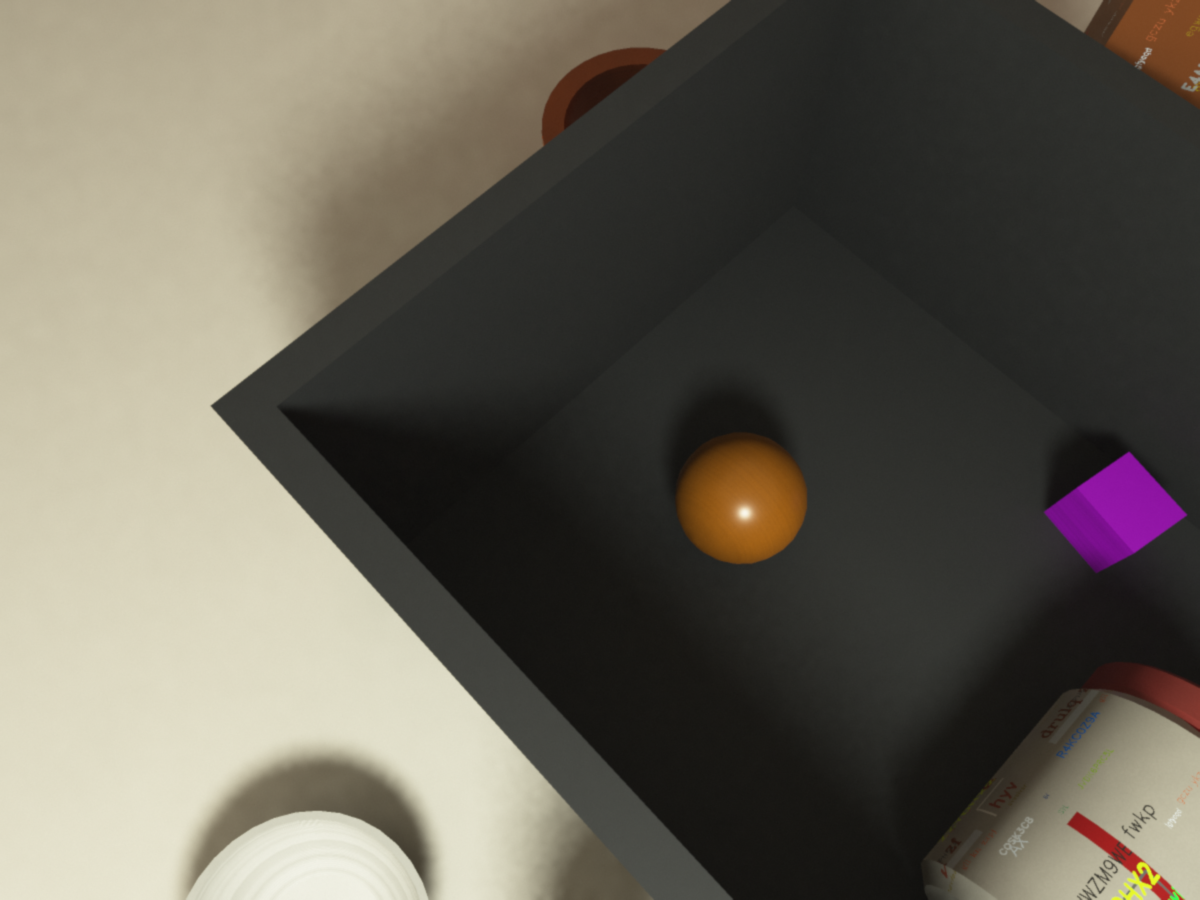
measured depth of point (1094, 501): 411 millimetres.
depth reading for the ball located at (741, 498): 390 millimetres.
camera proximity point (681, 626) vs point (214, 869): Point (214, 869).
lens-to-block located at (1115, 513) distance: 409 millimetres.
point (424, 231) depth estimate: 507 millimetres.
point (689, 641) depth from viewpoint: 424 millimetres.
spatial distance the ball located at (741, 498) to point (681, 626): 72 millimetres.
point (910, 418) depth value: 462 millimetres.
